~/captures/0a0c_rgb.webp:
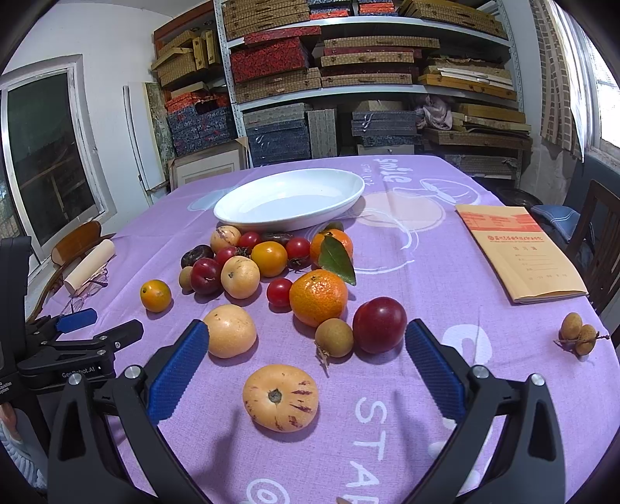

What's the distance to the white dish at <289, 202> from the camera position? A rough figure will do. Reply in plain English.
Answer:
The estimated depth of the white dish at <289, 202> from the camera is 43 centimetres.
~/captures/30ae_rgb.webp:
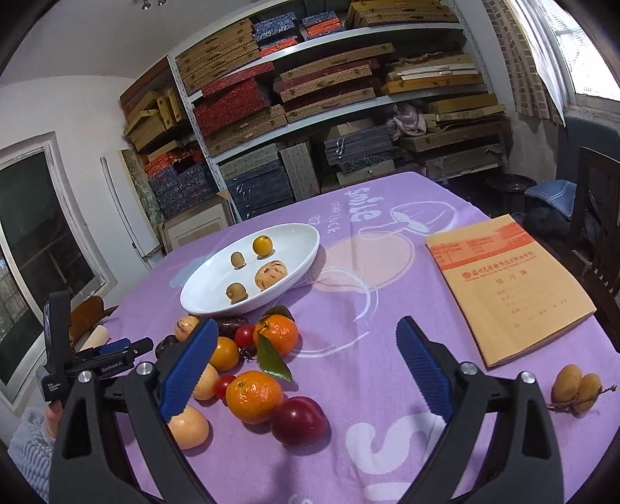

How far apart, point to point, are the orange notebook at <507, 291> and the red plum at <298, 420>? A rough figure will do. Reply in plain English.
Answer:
A straight line from the orange notebook at <507, 291> to the red plum at <298, 420> would be 23 centimetres long.
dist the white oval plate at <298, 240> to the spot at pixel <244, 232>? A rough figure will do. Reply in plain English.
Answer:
The white oval plate at <298, 240> and the spot at pixel <244, 232> sit about 30 centimetres from each other.
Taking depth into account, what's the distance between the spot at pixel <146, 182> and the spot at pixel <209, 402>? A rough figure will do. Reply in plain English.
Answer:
A string stretched from the spot at pixel <146, 182> to the spot at pixel <209, 402> would measure 188 centimetres.
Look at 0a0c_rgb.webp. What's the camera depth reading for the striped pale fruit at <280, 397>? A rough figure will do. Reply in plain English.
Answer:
The estimated depth of the striped pale fruit at <280, 397> from the camera is 12 centimetres.
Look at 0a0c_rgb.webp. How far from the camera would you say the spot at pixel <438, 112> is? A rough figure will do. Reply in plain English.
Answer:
Along the camera's viewing axis, the spot at pixel <438, 112> is 113 centimetres out.
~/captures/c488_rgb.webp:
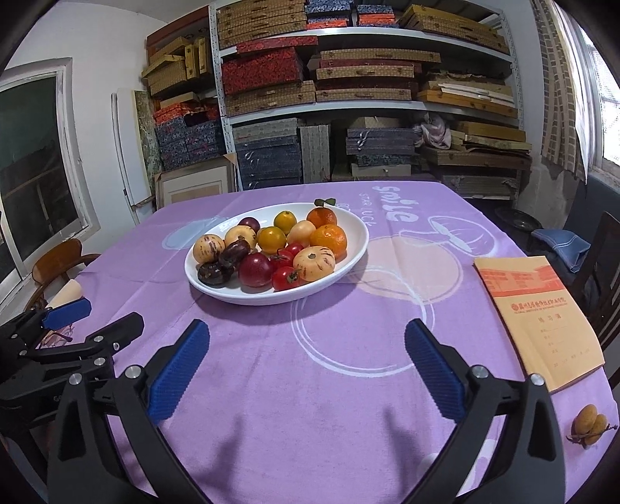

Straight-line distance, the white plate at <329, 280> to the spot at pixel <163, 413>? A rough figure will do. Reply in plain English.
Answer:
Going straight from the white plate at <329, 280> to the spot at pixel <163, 413> covers 19 centimetres.
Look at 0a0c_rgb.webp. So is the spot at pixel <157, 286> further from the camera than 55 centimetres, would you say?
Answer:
No
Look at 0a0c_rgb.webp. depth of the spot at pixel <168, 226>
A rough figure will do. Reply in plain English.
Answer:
The distance between the lens and the spot at pixel <168, 226> is 46 centimetres.
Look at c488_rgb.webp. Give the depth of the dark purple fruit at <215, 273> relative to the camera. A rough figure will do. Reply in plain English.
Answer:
The estimated depth of the dark purple fruit at <215, 273> from the camera is 28 centimetres.
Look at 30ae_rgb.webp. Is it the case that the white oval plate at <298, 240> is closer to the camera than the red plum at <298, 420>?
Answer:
No
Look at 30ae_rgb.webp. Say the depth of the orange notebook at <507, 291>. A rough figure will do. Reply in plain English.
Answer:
Seen from the camera, the orange notebook at <507, 291> lies at a depth of 17 centimetres.
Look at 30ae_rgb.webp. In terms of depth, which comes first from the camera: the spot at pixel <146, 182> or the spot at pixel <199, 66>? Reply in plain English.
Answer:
Of the spot at pixel <146, 182> and the spot at pixel <199, 66>, the lower depth value goes to the spot at pixel <199, 66>.
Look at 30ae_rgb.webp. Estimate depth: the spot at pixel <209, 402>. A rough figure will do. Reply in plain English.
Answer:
In camera coordinates, the spot at pixel <209, 402> has a depth of 20 centimetres.
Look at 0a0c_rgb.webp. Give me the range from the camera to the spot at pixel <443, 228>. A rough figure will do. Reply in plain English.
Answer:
Looking through the camera, the spot at pixel <443, 228> is about 29 centimetres away.
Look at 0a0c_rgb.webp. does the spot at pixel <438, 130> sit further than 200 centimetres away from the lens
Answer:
No
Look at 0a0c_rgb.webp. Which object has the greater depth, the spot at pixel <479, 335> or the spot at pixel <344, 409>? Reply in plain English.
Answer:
Of the spot at pixel <479, 335> and the spot at pixel <344, 409>, the one sitting further away is the spot at pixel <479, 335>.
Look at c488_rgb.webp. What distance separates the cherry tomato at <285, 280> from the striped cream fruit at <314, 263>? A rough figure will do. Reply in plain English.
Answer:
A string stretched from the cherry tomato at <285, 280> to the striped cream fruit at <314, 263> would measure 4 centimetres.
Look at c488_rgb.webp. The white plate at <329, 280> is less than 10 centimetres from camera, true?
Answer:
No
